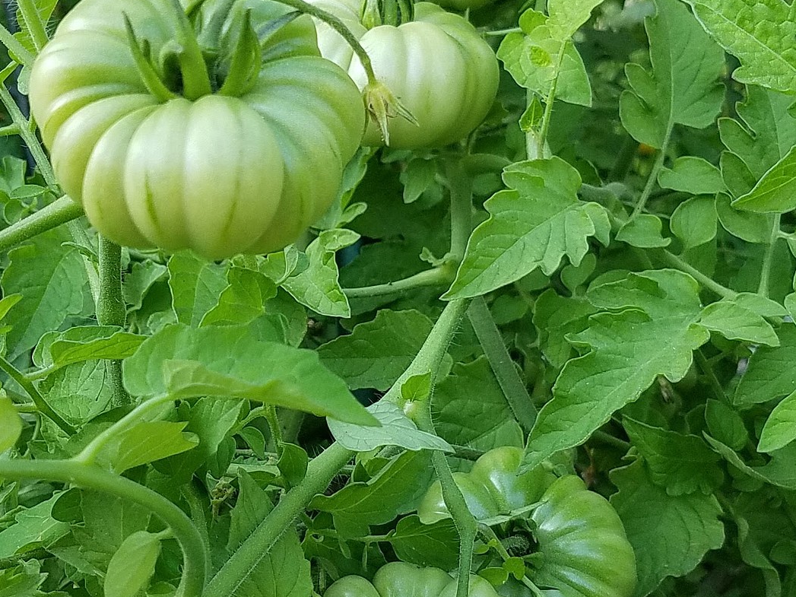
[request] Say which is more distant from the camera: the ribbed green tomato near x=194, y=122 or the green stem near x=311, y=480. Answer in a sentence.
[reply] Comparing how far the ribbed green tomato near x=194, y=122 and the green stem near x=311, y=480 are from the camera, the farther is the green stem.
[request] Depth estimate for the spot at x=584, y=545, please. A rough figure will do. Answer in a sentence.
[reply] The estimated depth of the spot at x=584, y=545 from the camera is 54 cm.
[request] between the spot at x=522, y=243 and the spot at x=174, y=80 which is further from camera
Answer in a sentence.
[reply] Between the spot at x=174, y=80 and the spot at x=522, y=243, the one that lies farther from the camera is the spot at x=522, y=243.
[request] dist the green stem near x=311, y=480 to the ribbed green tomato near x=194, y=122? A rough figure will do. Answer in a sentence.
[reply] The straight-line distance between the green stem near x=311, y=480 and the ribbed green tomato near x=194, y=122 is 14 cm.
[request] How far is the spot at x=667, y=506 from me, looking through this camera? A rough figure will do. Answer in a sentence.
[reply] Looking through the camera, the spot at x=667, y=506 is about 56 cm away.
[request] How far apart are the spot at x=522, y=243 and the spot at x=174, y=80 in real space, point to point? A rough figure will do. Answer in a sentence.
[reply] From the spot at x=522, y=243 to the spot at x=174, y=80 it is 15 cm.
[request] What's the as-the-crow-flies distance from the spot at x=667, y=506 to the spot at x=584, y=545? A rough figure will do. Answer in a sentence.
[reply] Taking depth into account, the spot at x=667, y=506 and the spot at x=584, y=545 are 4 cm apart.
